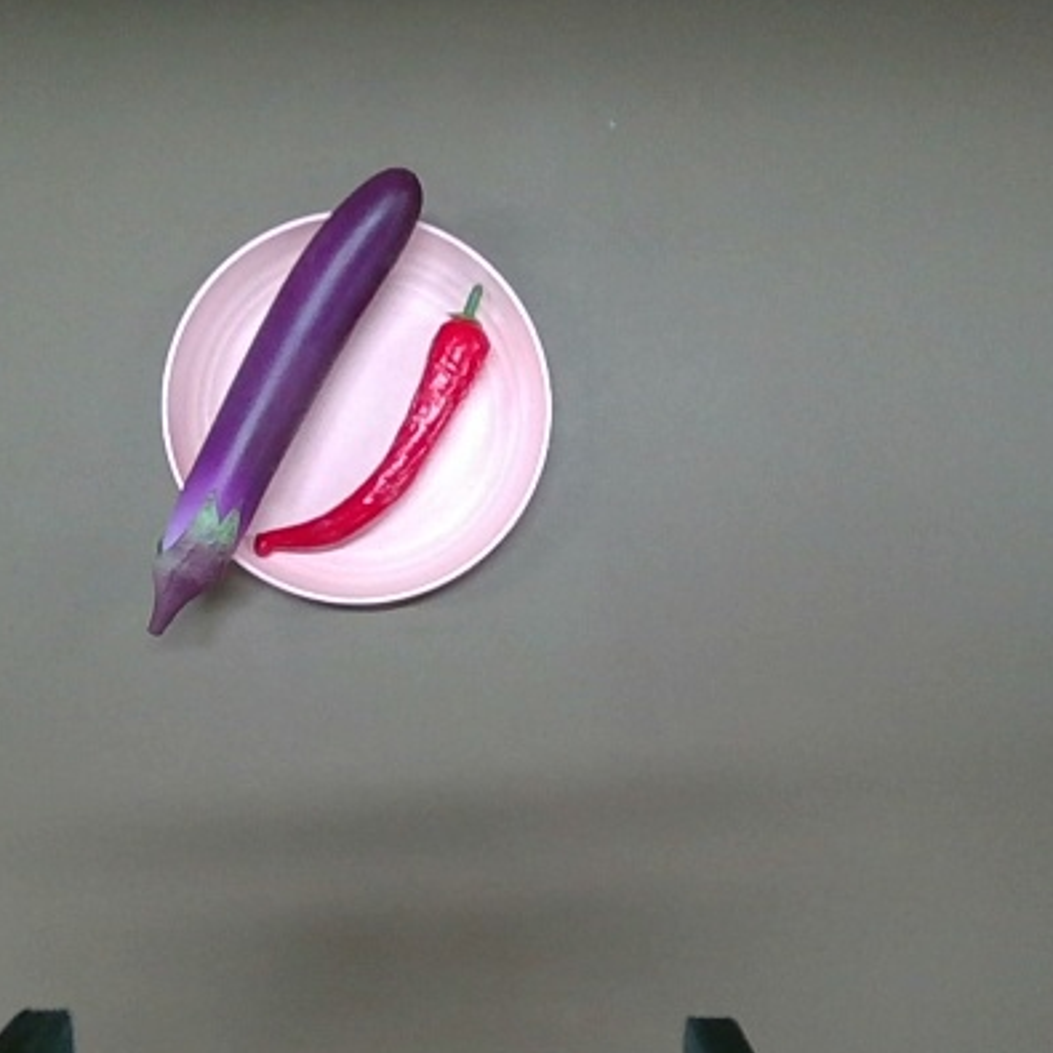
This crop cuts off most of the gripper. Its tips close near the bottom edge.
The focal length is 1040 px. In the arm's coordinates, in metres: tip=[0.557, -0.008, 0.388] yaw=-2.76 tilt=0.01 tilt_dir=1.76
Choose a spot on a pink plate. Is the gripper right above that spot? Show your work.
Pink plate: pixel (494, 475)
Going straight down, the gripper lands at: (431, 693)
Error right in the picture ≈ 0.035 m
Error up in the picture ≈ 0.114 m
Picture right, in the arm's axes = (cos(yaw), sin(yaw)) = (cos(-2.76), sin(-2.76)) = (-0.928, -0.372)
Picture up, in the arm's axes = (-sin(yaw), cos(yaw)) = (0.372, -0.928)
Move = error right × picture right + error up × picture up = 0.035 × (-0.928, -0.372) + 0.114 × (0.372, -0.928) = (0.010, -0.119) m
New position = tip + move = (0.557, -0.008) + (0.010, -0.119) = (0.567, -0.127) m
Distance to move = √(0.010² + (-0.119)²) = 0.119 m
Lined up (within 0.02 m)? 0.119 ≥ 0.02, so no
